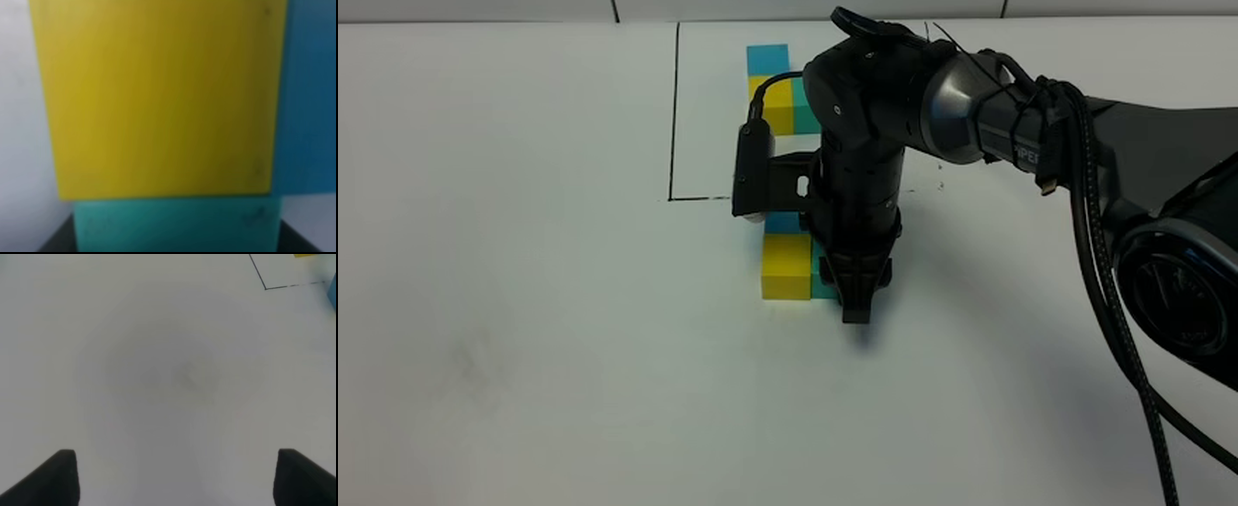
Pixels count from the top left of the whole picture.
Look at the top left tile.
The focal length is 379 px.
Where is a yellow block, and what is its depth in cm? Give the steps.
Pixel: (157, 86)
Endpoints: (44, 87), (278, 80)
Apparent span = √((278 - 44)² + (87 - 80)²) = 234 px
Actual span ≈ 4.8 cm
Distance = focal length · actual span / apparent span = 379 · 4.8 / 234 = 7.8 cm
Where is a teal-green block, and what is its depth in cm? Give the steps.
Pixel: (176, 232)
Endpoints: (75, 232), (278, 232)
Apparent span = 278 - 75 = 203 px
Actual span ≈ 4.8 cm
Distance = focal length · actual span / apparent span = 379 · 4.8 / 203 = 9.0 cm
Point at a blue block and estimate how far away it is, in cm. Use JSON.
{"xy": [318, 86], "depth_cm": 8.0}
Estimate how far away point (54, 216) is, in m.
0.123
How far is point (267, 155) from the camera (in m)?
0.084
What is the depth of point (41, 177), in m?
0.118
